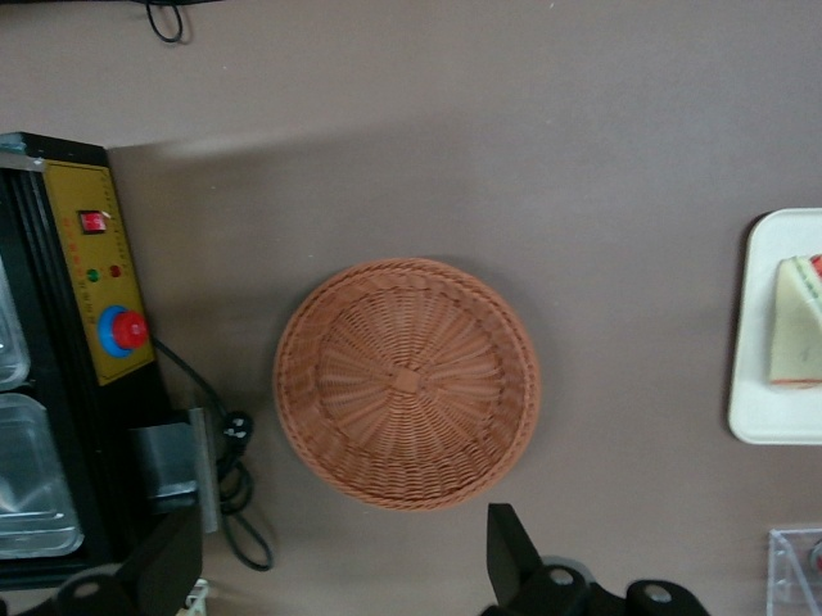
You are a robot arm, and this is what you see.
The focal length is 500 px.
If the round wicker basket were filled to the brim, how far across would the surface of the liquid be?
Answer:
270 millimetres.
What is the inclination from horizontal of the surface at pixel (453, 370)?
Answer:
0°.
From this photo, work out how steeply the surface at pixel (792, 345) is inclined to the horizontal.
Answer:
4°.
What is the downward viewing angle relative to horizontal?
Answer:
78°.
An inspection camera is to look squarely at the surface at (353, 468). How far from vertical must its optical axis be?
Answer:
49°.
